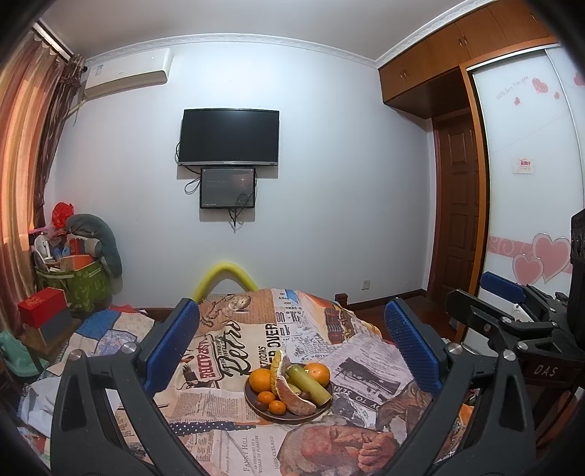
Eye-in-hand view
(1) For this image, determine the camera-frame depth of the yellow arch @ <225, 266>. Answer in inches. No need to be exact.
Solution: Roughly 64 in.
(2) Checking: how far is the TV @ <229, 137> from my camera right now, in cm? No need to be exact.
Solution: Looks like 146 cm.
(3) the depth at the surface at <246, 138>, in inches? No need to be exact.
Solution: Roughly 59 in.
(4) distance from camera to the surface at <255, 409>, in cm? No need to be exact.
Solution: Maybe 35 cm.
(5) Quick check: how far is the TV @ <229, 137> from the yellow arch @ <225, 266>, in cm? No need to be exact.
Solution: The distance is about 94 cm.
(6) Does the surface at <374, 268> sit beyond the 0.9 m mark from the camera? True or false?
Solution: True
